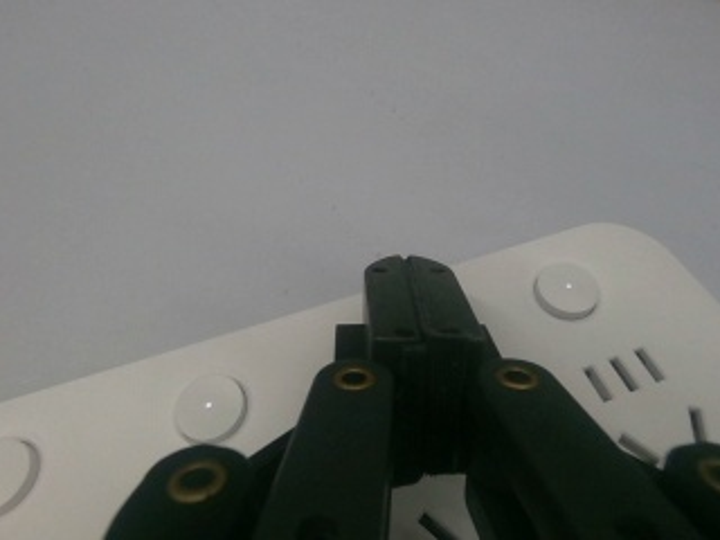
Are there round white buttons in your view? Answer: Yes, there are.
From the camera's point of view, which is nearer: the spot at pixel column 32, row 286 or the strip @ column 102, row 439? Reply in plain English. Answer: It's the strip @ column 102, row 439.
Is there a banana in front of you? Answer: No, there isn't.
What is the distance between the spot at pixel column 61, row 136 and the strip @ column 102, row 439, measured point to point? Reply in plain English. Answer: It's about 16.2 cm.
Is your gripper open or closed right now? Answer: It's closed.
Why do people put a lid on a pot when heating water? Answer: A lid traps heat, so the water boils faster.
